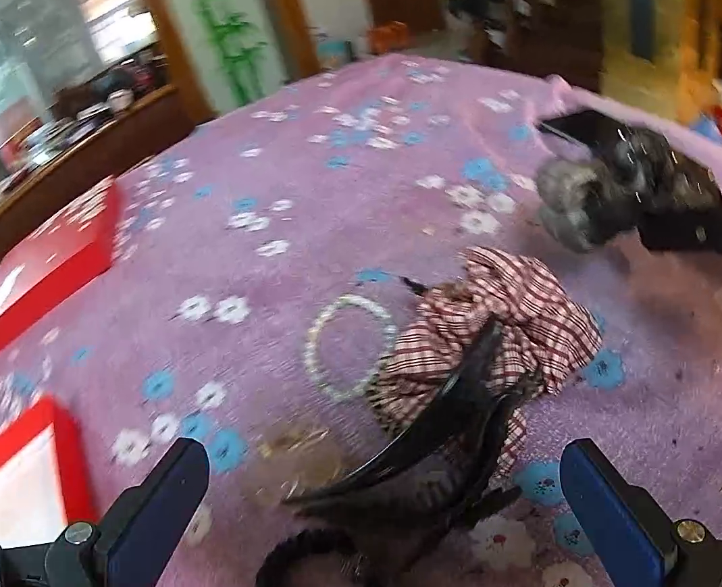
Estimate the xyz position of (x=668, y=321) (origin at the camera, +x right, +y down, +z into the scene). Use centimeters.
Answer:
(15.8, 1.2, 17.2)

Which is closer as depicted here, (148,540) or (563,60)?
(148,540)

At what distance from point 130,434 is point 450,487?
0.187m

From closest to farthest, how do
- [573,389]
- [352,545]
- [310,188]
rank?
[352,545] → [573,389] → [310,188]

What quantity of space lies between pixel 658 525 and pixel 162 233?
43.5 centimetres

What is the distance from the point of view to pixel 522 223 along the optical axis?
254 millimetres

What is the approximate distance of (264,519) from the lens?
0.524 feet

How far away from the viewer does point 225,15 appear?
2.469ft

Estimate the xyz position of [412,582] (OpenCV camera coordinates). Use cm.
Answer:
(1.8, 10.7, 12.6)

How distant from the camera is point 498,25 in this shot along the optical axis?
252.1 centimetres

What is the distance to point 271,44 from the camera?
2.766ft

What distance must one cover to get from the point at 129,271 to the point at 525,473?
0.367 m

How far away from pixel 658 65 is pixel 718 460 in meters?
1.909

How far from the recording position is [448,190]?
30.2 centimetres

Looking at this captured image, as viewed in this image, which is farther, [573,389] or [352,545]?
[573,389]

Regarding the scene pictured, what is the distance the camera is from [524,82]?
44.3 cm

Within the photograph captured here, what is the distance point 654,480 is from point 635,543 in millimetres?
96

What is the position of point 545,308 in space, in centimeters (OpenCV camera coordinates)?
(7.3, 0.5, 15.3)

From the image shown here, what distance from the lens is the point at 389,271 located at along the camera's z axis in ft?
0.830

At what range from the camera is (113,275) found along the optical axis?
0.361 m

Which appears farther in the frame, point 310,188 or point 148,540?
point 310,188

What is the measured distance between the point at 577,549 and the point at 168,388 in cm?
23.3

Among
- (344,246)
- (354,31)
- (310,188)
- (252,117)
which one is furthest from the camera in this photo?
(354,31)
